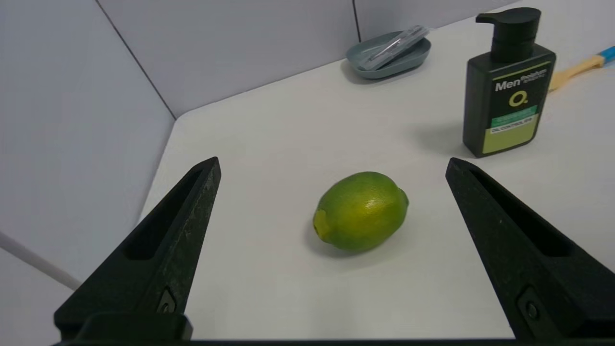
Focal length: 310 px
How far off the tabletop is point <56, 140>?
roughly 14.1 centimeters
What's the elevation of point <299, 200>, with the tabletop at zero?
roughly 0.0 centimeters
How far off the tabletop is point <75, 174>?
roughly 10.3 centimeters
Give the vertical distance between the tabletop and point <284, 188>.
roughly 0.0 centimeters
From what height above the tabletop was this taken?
roughly 25.2 centimeters
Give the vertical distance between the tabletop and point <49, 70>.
roughly 19.3 centimeters
